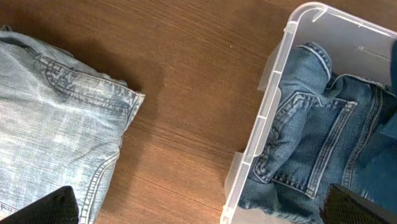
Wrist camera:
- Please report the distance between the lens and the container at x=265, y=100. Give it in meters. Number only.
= 0.270
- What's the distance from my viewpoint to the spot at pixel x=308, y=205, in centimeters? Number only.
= 34.0
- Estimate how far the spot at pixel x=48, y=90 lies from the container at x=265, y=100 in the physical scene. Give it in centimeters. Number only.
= 27.3
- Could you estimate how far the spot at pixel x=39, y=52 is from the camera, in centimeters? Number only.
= 34.2
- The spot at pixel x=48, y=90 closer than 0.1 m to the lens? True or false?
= False
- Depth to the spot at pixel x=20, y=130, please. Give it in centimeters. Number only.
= 34.4
